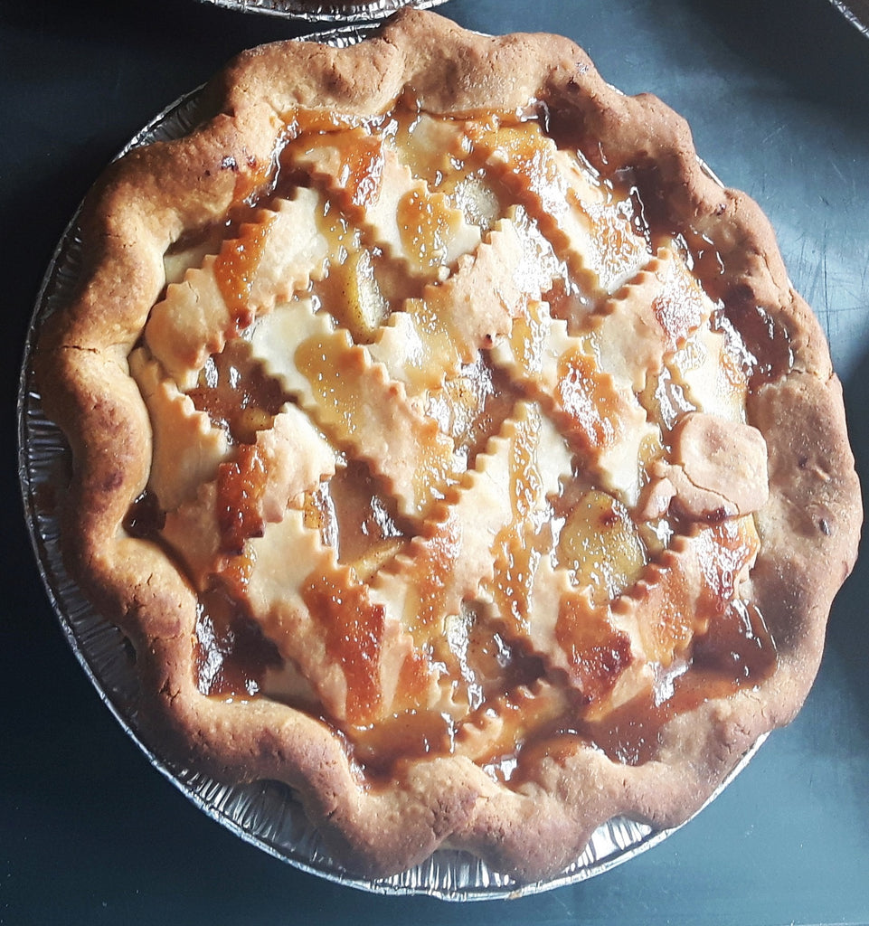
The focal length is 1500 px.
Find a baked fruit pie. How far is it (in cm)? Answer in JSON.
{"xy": [451, 447], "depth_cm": 42.1}
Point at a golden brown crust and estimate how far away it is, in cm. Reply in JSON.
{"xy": [165, 595], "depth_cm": 39.4}
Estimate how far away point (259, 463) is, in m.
0.398
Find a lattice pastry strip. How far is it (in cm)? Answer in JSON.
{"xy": [398, 586], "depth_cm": 40.9}
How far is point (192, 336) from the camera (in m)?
0.404
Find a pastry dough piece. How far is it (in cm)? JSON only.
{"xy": [239, 285], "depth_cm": 40.6}
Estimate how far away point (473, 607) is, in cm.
42.3
